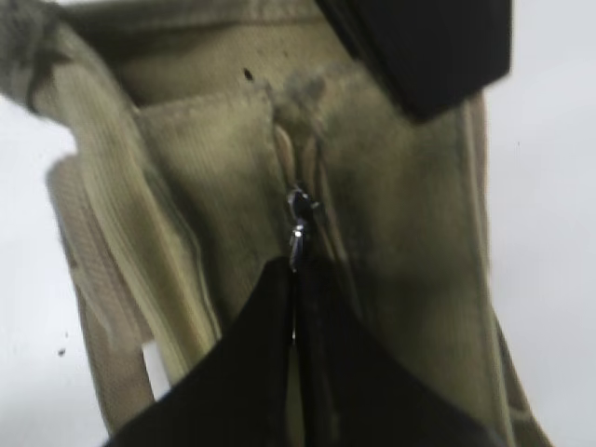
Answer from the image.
> I'd like to know the distance between the spot at pixel (308, 330) and the spot at pixel (506, 240). [centimeters]
Close to 24 centimeters.
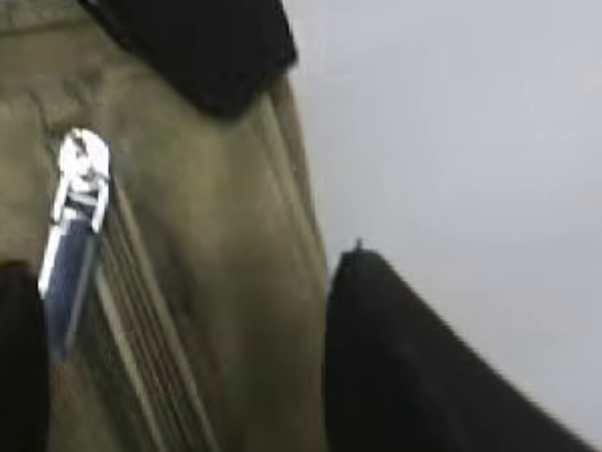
> I'd like to know the distance between the spot at pixel (452, 444) and the spot at pixel (482, 163). [centimeters]
Close to 32 centimeters.
